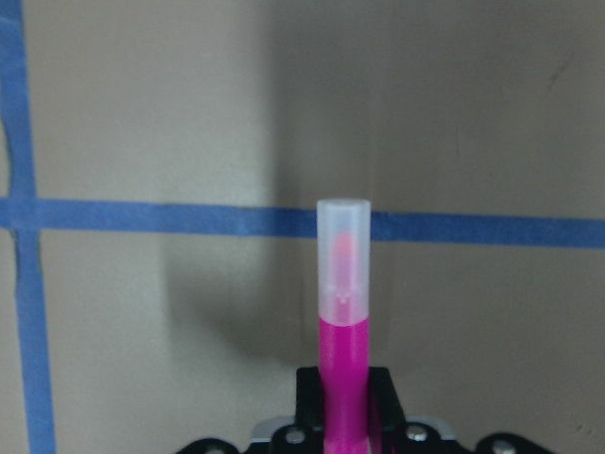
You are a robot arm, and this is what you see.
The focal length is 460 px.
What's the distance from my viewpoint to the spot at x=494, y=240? That's 6.8 inches.
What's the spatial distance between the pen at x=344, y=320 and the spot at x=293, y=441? 1.6 inches
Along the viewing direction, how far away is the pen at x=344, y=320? The camera is 5.5 inches from the pen at x=344, y=320.
